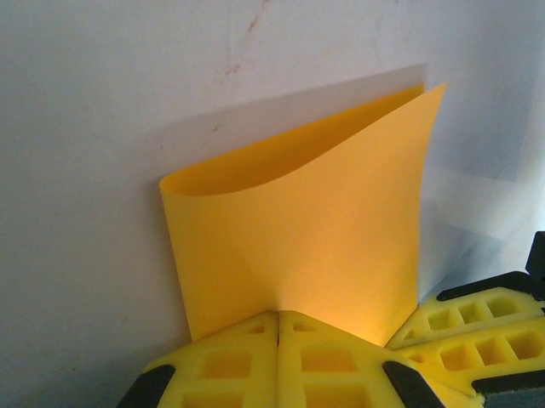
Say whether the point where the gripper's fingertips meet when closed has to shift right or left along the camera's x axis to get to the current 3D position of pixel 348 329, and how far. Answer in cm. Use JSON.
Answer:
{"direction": "right", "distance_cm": 2.5}

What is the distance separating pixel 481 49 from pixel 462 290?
101 mm

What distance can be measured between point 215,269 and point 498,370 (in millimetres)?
108

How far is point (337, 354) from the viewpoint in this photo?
7.1 centimetres

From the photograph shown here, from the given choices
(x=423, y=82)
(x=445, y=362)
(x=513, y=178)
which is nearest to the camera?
(x=423, y=82)

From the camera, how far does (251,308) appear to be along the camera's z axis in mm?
84

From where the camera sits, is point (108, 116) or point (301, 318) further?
point (301, 318)

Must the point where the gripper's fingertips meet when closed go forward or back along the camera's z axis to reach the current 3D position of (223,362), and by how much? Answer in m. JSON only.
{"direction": "back", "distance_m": 0.022}

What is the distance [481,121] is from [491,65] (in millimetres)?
22

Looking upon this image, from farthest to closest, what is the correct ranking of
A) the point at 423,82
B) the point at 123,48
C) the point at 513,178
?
1. the point at 513,178
2. the point at 423,82
3. the point at 123,48

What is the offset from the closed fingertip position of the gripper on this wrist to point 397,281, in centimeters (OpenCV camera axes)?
(4.8, -0.4, 4.0)

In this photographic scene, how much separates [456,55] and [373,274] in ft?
0.271

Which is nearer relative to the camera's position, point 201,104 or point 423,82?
point 201,104

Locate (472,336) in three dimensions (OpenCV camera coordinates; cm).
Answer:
(7.7, 5.1, 12.8)

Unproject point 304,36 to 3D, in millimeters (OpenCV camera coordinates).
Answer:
(7, -37, 74)

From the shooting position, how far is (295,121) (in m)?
0.079

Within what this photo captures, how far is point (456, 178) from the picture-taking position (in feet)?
0.470

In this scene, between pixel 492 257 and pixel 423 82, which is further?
pixel 492 257

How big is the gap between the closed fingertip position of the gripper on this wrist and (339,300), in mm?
26

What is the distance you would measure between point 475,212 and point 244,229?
0.143 metres

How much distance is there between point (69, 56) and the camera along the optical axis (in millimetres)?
48

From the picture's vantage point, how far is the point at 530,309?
5.07 inches

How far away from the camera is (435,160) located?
5.00 inches

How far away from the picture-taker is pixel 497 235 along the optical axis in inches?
7.99

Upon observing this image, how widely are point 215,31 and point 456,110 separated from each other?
0.344 ft

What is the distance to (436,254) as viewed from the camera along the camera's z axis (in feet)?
0.497

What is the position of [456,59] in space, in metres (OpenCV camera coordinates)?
(0.065, -0.051, 0.117)
